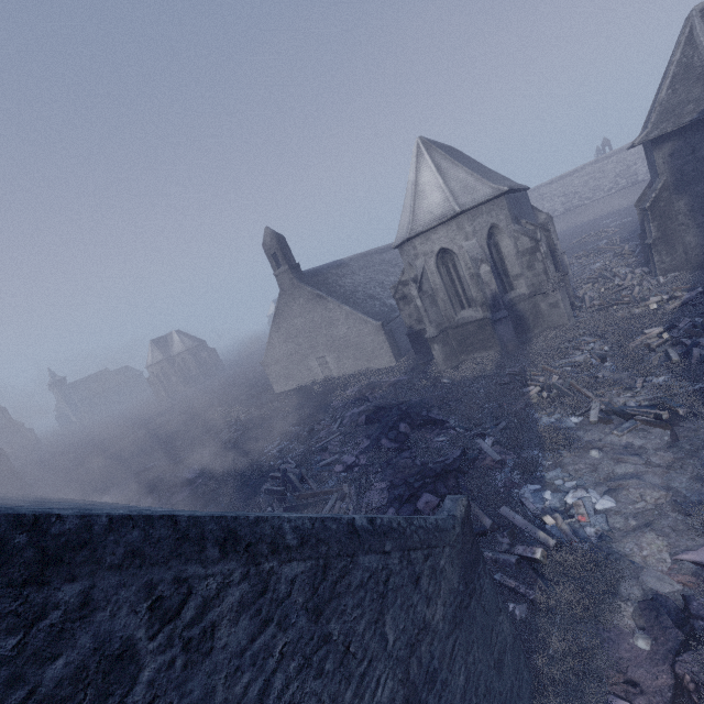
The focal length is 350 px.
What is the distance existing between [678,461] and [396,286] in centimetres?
1573

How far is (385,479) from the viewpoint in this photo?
11523mm

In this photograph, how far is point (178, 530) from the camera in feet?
7.18

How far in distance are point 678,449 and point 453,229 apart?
496 inches

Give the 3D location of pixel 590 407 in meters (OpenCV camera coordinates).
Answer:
(7.43, 1.73, 10.98)

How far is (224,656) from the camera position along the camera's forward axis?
2.18 metres

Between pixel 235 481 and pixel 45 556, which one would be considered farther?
pixel 235 481

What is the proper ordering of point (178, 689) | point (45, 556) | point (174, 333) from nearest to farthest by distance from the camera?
1. point (45, 556)
2. point (178, 689)
3. point (174, 333)

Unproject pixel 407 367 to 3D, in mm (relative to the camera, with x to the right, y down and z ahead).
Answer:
(3635, 1044, 23031)

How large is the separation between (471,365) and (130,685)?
58.6ft

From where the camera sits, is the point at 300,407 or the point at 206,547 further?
the point at 300,407

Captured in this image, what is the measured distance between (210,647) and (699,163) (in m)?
24.9

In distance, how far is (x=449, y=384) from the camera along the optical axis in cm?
1694

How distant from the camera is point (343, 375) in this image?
26.8m

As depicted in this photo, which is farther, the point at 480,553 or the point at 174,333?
the point at 174,333

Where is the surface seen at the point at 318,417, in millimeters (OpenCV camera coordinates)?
(-2021, 3942, 21203)

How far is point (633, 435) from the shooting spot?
9.36 metres

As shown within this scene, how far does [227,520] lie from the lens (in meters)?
2.44

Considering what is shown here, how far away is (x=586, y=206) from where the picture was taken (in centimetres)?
5909

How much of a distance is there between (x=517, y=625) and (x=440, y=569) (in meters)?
3.39

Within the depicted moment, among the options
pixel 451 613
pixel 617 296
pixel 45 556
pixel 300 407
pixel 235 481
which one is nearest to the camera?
pixel 45 556

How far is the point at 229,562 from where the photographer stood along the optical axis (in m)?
2.31

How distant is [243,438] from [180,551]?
2325 centimetres
